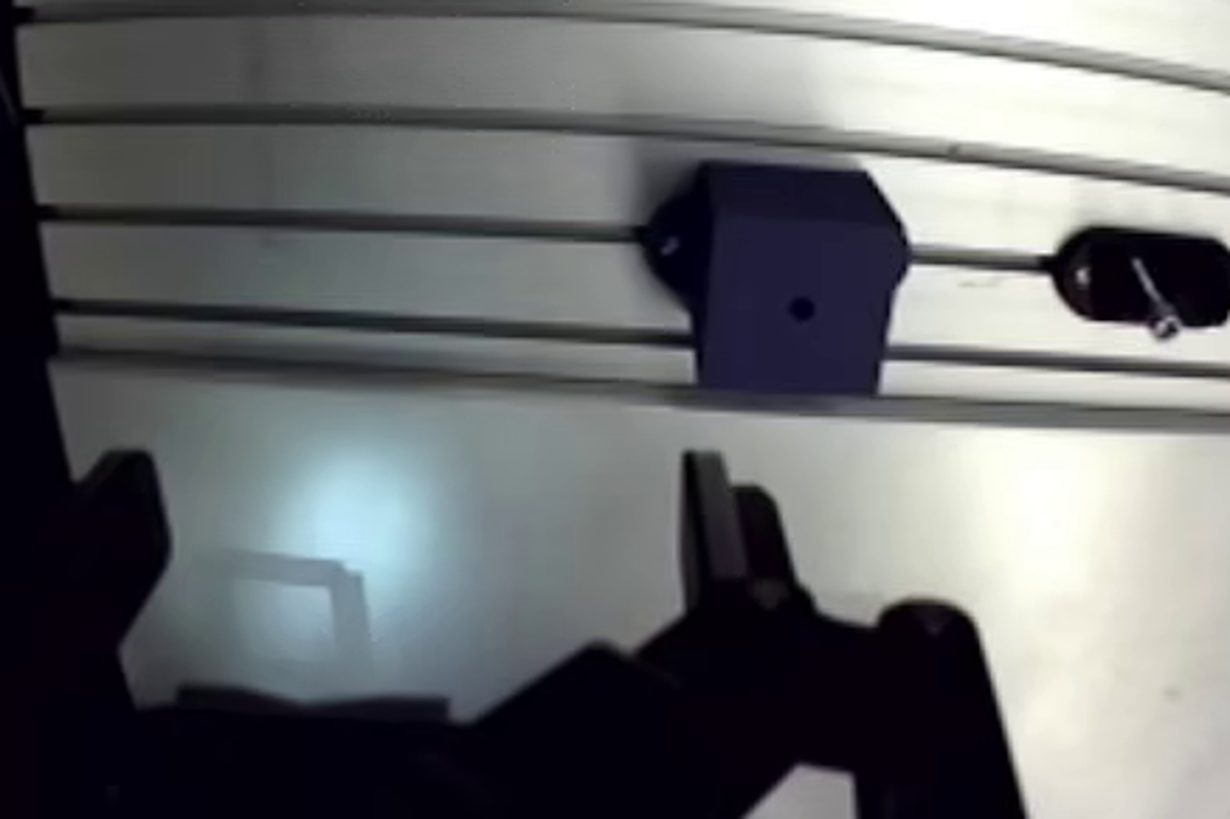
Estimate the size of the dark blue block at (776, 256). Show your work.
True span ≈ 9.4 cm
Endpoints: (776, 167), (776, 392)
Span in pixels = 392 - 167 = 225 px
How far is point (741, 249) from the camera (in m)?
0.408
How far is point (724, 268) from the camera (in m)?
0.411
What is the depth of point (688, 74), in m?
0.446
